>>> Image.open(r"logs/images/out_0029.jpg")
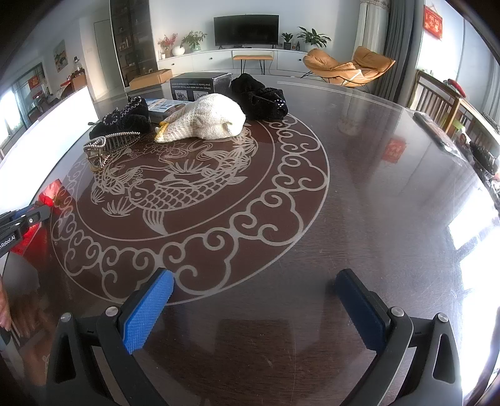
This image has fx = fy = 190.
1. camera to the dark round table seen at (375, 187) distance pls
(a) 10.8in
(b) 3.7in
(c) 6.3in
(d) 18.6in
c
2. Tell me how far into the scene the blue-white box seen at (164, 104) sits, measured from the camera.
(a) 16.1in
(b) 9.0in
b
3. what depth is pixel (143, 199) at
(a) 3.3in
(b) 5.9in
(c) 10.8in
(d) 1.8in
b
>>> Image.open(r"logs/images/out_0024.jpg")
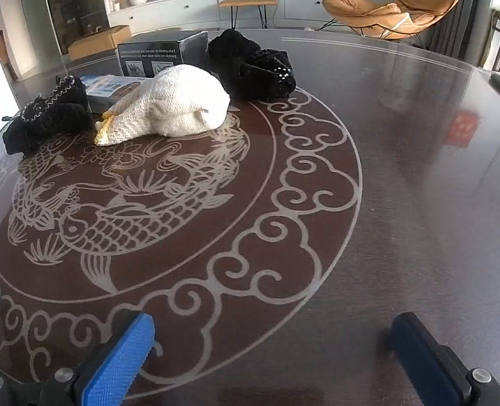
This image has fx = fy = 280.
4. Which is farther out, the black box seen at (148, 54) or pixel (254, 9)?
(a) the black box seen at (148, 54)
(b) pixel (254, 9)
b
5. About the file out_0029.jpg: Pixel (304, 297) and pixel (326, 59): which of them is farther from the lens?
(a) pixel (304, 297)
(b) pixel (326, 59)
b
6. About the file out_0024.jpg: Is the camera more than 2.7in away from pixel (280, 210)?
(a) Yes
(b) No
a
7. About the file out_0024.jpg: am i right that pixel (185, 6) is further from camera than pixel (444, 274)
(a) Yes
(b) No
a
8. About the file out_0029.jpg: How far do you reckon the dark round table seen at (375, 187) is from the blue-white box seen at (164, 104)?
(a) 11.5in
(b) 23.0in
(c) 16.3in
a
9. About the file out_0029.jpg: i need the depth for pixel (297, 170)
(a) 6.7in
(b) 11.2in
a
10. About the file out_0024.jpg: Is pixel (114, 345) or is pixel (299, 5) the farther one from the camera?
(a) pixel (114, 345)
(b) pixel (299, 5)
b
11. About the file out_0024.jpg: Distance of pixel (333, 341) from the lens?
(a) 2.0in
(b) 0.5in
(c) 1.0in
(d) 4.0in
d
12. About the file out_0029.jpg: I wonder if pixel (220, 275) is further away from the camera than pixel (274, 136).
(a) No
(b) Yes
a
